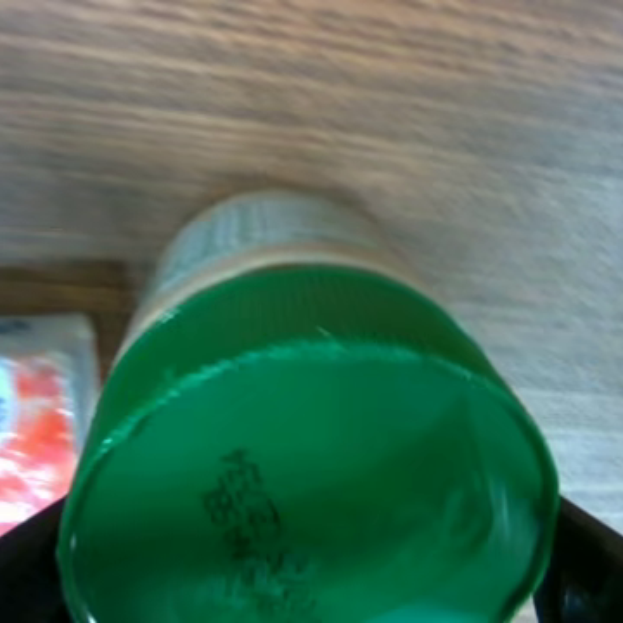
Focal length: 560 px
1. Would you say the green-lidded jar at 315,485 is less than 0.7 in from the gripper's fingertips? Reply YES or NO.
NO
